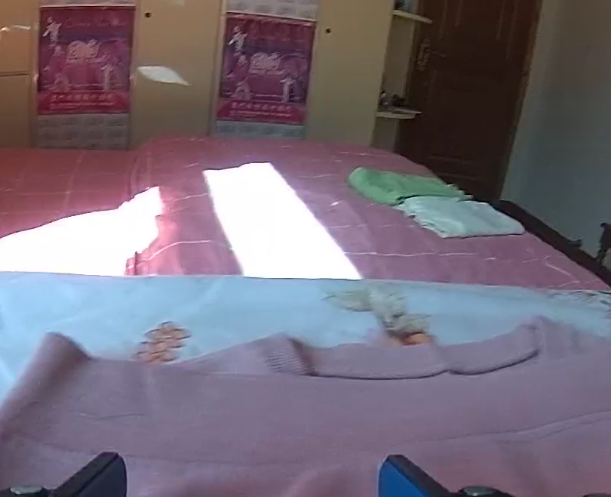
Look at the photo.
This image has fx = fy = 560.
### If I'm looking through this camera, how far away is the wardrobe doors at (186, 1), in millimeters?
2050 millimetres

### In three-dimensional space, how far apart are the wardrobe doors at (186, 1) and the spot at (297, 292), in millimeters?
2044 millimetres

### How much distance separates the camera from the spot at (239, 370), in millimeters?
250 millimetres

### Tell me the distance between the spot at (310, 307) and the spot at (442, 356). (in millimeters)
80 millimetres

